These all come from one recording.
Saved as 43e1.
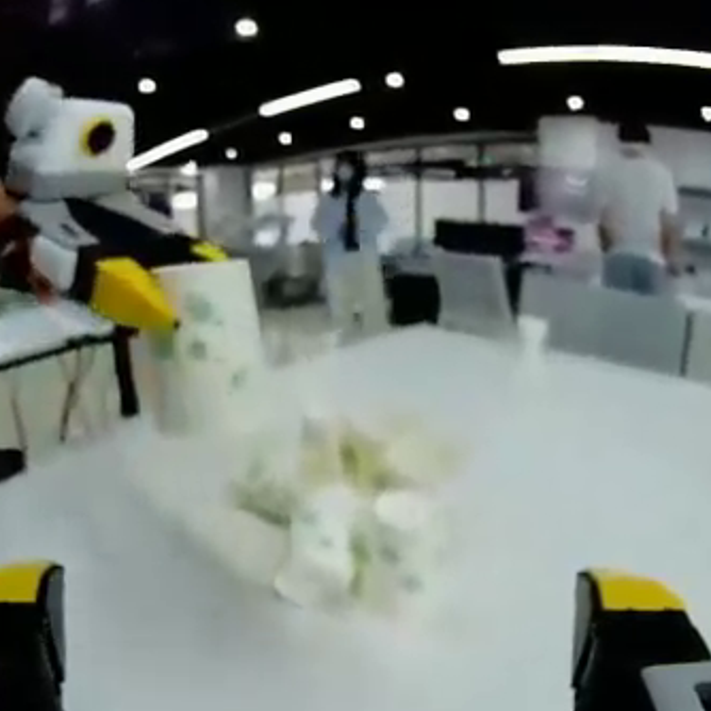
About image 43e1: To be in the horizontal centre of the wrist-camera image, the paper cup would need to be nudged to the right.
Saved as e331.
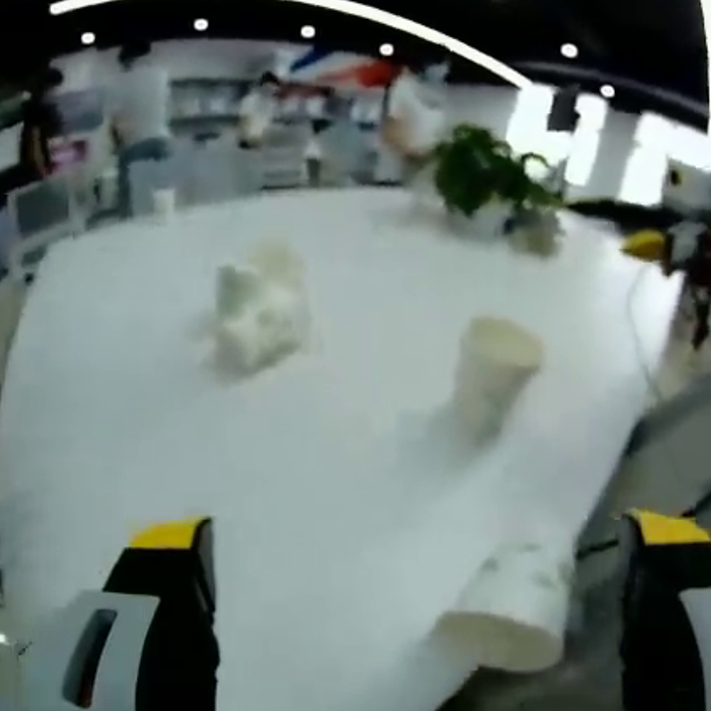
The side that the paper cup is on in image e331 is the right.
